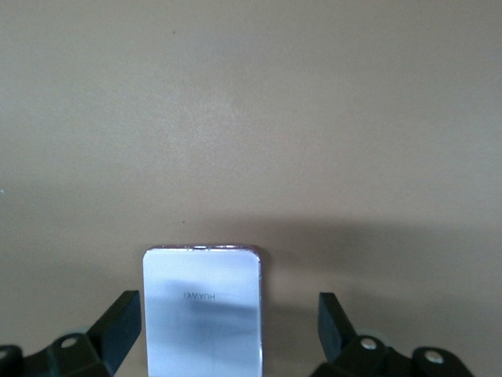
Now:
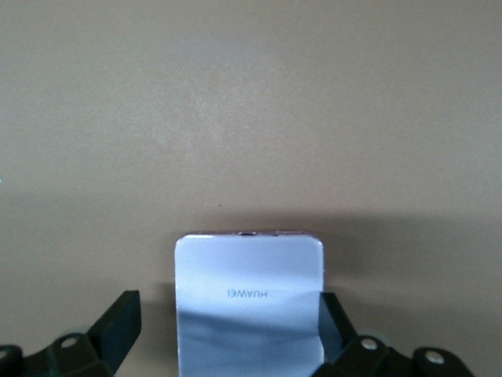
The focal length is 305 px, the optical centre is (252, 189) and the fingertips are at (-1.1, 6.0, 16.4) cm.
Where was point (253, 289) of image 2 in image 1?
[204, 292]
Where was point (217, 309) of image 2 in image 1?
[176, 307]
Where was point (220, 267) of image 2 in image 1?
[177, 274]
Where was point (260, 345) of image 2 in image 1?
[210, 338]
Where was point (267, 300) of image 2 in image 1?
[214, 301]
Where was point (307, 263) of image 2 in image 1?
[246, 272]
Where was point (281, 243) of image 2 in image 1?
[226, 256]
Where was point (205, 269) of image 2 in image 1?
[166, 275]
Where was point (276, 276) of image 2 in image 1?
[221, 283]
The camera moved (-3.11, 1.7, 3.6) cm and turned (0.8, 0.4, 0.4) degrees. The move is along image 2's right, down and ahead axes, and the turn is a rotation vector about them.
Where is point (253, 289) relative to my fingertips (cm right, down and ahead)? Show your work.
In image 1: (204, 292)
Lens distortion: small
Without the rotation = (204, 292) rotated by (-0.8, -0.4, -0.4) degrees = (202, 297)
Disparity in x = 202 - 253 = -51 px
Pixels from centre = 202 - 252 = -50 px
Depth = (focal length * move right - pixels from centre * move ahead) / disparity = (305 * (-3.11) - (-50) * 3.6) / (-51) = (-948.55 - (-180)) / (-51) = -768.55 / (-51) = 15.1 cm
Right of the camera = (x - centre x) * depth / focal length = (253 - 252) * 15.1 / 305 = 0.0 cm
Down from the camera = (y - centre y) * depth / focal length = (289 - 189) * 15.1 / 305 = 5.0 cm
Offset = (right, down, depth) - fingertips = (0.0, 5.0, 15.1) - (-1.1, 6.0, 16.4) = (1.1, -1.0, -1.3) cm
Between the fingers? maybe
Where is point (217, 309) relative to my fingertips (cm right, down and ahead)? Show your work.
In image 1: (176, 307)
Lens distortion: small
Without the rotation = (176, 307) rotated by (-0.8, -0.4, -0.4) degrees = (174, 313)
Disparity in x = 174 - 217 = -43 px
Pixels from centre = 174 - 252 = -78 px
Depth = (focal length * move right - pixels from centre * move ahead) / disparity = (305 * (-3.11) - (-78) * 3.6) / (-43) = (-948.55 - (-280.8)) / (-43) = -667.75 / (-43) = 15.5 cm
Right of the camera = (x - centre x) * depth / focal length = (217 - 252) * 15.5 / 305 = -1.8 cm
Down from the camera = (y - centre y) * depth / focal length = (309 - 189) * 15.5 / 305 = 6.1 cm
Offset = (right, down, depth) - fingertips = (-1.8, 6.1, 15.5) - (-1.1, 6.0, 16.4) = (-0.7, 0.1, -0.9) cm
Between the fingers? yes
